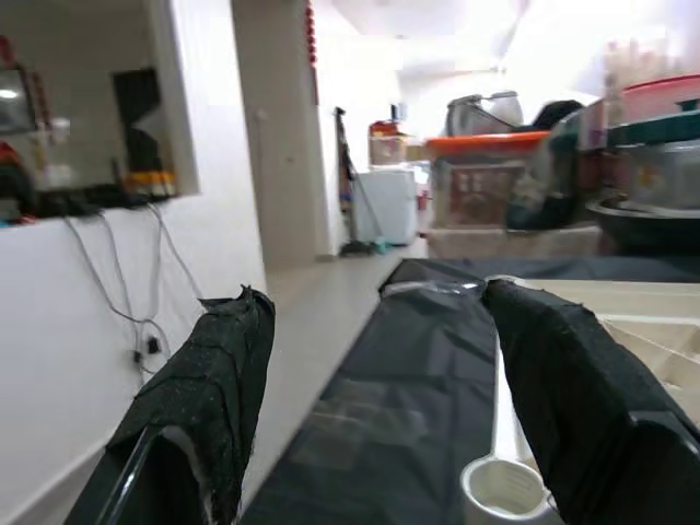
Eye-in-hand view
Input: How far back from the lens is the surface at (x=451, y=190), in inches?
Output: 53.6 inches
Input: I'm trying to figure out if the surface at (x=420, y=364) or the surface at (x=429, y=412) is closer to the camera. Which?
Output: the surface at (x=429, y=412)
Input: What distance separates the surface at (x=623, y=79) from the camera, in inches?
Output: 55.7 inches
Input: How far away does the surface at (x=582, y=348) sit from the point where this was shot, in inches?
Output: 2.8 inches
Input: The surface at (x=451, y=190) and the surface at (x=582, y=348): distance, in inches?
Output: 52.6 inches
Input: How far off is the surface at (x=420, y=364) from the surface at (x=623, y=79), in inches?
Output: 53.8 inches
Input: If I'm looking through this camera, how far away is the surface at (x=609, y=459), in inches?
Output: 2.5 inches
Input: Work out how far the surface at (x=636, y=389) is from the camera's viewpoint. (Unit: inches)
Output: 2.5 inches
